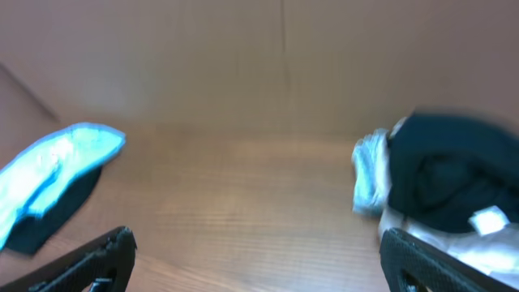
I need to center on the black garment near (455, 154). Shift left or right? right
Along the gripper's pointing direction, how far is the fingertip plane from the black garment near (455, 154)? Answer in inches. 10.3 inches
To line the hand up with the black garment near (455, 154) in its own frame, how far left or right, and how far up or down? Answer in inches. right 11.0 inches and down 3.7 inches
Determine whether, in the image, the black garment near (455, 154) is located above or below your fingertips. above
